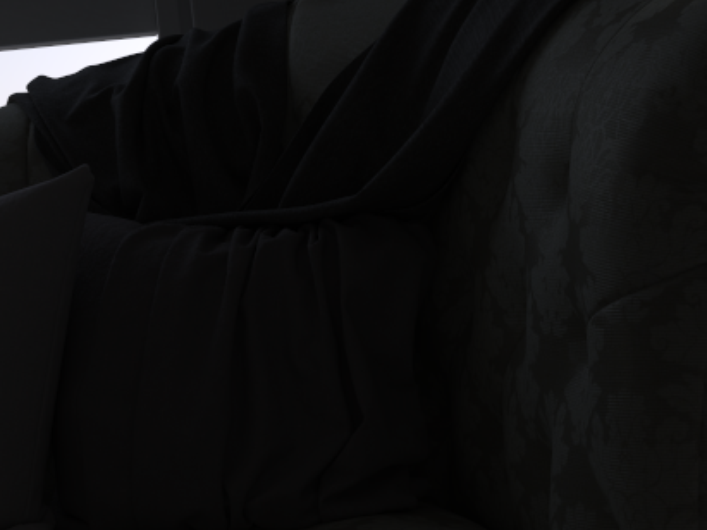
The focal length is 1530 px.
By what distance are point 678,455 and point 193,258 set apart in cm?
75

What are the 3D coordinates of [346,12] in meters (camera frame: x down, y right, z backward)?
(-0.33, -0.01, -2.00)

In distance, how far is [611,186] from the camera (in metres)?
1.27

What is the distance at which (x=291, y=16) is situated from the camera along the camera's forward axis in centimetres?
211

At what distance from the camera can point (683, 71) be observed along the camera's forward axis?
124 cm

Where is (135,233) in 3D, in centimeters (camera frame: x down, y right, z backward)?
(-4, -27, -185)

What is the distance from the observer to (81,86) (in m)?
2.18

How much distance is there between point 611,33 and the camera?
1451mm

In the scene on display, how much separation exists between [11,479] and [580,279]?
72cm

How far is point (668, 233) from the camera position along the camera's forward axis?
123cm

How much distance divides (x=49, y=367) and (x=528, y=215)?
599 millimetres

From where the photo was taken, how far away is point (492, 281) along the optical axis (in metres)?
1.64

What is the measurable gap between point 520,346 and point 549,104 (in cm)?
26

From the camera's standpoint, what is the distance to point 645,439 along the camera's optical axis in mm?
1225

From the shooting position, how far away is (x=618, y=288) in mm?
1255

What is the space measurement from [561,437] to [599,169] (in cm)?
25

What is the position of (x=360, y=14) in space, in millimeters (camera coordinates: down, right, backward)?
(-326, 9, -1977)
